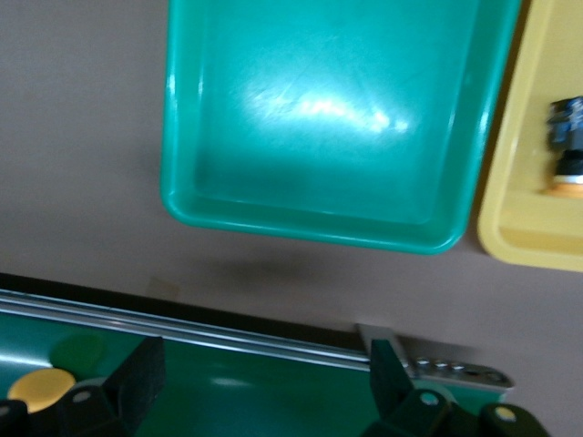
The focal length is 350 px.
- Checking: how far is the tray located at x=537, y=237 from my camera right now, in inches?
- 12.4 inches
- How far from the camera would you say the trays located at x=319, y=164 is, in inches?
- 11.9 inches
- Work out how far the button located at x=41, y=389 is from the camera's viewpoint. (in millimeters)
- 263 millimeters
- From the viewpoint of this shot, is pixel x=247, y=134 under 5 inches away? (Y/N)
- N
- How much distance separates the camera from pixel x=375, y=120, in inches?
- 11.6 inches
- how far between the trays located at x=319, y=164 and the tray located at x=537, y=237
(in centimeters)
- 20.9 centimeters
